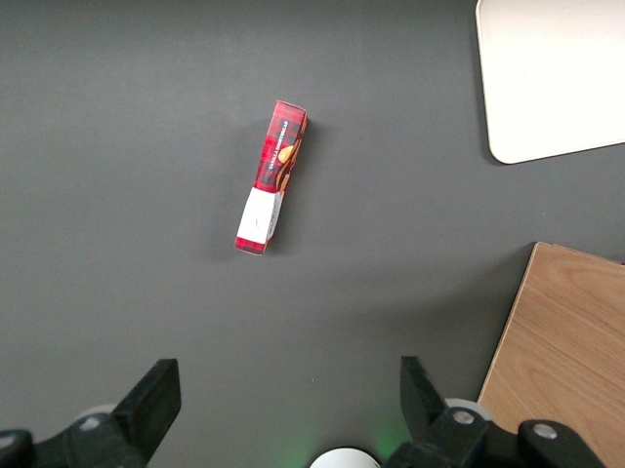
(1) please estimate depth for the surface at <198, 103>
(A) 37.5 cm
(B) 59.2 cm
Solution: B
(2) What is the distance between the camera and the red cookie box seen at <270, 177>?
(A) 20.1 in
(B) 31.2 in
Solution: A
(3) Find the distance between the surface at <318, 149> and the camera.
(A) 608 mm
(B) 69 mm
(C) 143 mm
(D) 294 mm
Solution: A
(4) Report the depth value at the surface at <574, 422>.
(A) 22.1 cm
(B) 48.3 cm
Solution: B
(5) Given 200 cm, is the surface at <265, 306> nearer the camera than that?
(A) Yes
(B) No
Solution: A
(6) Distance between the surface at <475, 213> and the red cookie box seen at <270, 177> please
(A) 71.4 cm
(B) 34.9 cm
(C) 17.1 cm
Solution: B
